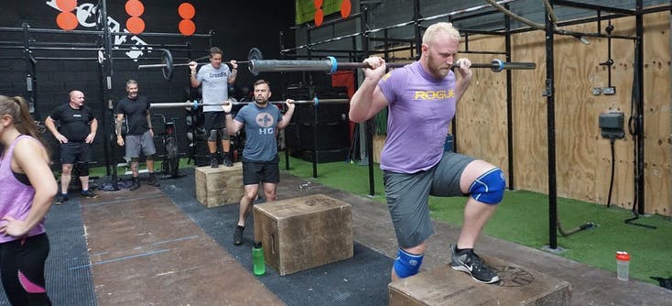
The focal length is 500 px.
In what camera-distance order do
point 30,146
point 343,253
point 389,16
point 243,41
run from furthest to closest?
point 243,41
point 389,16
point 343,253
point 30,146

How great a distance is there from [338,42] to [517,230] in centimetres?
633

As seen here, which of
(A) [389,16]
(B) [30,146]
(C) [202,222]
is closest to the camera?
(B) [30,146]

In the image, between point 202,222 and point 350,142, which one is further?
point 350,142

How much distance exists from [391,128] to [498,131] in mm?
3928

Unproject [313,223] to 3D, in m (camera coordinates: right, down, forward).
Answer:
(-0.15, 0.46, 3.26)

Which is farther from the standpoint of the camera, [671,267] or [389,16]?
[389,16]

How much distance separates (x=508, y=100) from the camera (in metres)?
5.42

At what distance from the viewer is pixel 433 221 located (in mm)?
4430

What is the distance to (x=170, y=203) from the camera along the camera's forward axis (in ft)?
18.3

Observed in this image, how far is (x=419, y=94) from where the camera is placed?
2059 mm

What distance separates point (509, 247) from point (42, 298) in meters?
2.90

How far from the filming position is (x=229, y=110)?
12.7 ft

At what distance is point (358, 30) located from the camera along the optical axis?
27.5ft

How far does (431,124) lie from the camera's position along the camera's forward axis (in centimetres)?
209

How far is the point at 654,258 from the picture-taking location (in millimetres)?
3205

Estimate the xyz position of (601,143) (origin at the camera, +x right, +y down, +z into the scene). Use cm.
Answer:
(248, -9, 465)

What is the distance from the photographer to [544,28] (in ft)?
10.2

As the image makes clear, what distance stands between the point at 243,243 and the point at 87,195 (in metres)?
3.16

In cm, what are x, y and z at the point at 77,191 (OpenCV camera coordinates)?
(-331, 50, 636)

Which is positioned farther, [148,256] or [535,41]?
[535,41]

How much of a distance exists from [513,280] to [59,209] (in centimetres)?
515

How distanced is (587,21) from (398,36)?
3.50 m
